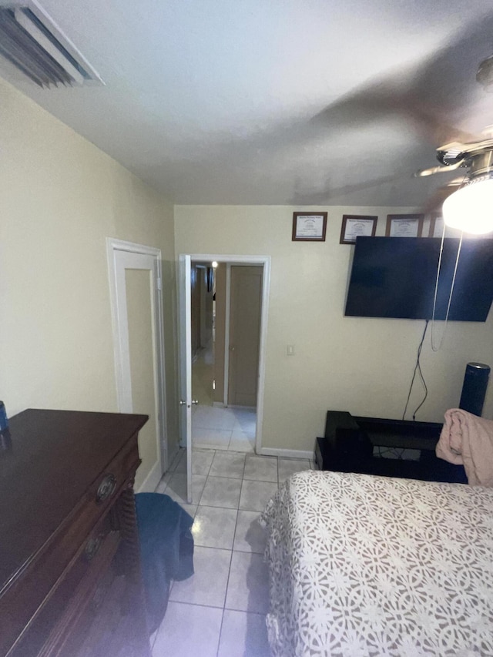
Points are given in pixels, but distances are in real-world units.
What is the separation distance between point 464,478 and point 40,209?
10.4 ft

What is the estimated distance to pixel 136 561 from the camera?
3.21 ft

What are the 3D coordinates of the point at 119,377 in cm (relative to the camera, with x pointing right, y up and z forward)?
(-79, -30, 160)

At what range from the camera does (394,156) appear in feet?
4.25

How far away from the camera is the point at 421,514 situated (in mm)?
1234

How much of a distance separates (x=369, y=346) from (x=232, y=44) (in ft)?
7.52

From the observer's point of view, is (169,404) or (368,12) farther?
(169,404)

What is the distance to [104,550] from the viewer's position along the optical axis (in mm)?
814

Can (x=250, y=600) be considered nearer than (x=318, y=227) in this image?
Yes

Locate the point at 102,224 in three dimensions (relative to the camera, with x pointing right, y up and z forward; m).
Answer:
(-0.77, 0.55, 1.38)

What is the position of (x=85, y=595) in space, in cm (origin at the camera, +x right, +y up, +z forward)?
(-45, -74, 71)

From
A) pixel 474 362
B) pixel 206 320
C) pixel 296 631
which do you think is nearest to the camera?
pixel 296 631

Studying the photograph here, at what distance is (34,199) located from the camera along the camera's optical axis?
0.97m

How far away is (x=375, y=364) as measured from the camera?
244 cm

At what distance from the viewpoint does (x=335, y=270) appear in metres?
2.32

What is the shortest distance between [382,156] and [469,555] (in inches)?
72.0

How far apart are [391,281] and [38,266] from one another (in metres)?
2.31

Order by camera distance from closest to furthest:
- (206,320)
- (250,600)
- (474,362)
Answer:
(250,600) → (474,362) → (206,320)

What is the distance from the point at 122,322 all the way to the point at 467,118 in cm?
190

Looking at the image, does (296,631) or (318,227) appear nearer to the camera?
(296,631)

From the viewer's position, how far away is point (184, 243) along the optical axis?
241 cm

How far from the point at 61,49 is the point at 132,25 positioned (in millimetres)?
242

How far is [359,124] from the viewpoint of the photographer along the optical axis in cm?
102
